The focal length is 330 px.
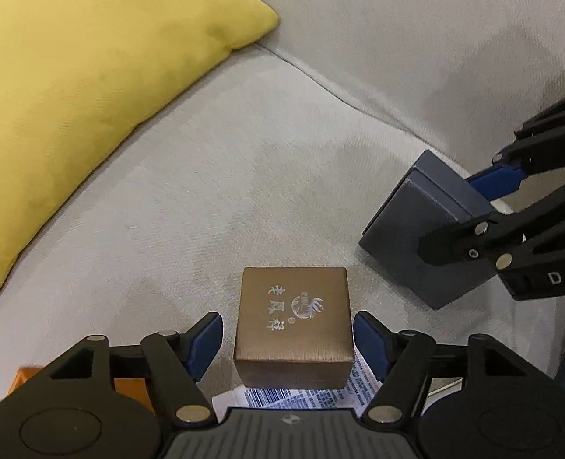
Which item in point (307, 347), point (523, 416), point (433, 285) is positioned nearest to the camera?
point (523, 416)

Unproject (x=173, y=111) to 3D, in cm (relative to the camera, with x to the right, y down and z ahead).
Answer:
(-10.3, -11.1, 27.3)

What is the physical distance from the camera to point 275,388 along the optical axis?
15.5cm

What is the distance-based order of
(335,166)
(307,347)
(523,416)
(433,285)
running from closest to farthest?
1. (523,416)
2. (307,347)
3. (433,285)
4. (335,166)

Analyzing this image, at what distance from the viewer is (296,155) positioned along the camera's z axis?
0.801ft

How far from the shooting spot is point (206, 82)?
0.28 m

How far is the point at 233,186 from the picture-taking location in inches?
9.25

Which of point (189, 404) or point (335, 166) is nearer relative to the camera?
point (189, 404)

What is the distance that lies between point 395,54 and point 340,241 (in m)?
0.16

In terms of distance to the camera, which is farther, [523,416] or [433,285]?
[433,285]

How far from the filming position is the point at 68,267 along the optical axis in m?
0.21

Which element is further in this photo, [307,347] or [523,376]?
[307,347]

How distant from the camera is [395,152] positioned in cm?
24.3

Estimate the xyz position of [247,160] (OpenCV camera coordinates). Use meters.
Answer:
(-0.027, -0.054, 0.243)

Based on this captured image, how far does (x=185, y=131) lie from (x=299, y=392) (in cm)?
22.2

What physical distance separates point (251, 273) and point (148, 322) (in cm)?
9.3

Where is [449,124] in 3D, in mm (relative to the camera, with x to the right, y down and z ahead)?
(134, -86, 224)

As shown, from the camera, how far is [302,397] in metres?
0.16

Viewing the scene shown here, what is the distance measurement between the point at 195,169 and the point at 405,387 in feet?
0.72

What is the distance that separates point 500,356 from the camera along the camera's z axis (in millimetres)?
71

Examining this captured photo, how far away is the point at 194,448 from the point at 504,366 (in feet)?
0.27

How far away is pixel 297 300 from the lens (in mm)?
138

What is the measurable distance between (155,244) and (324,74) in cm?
20.7
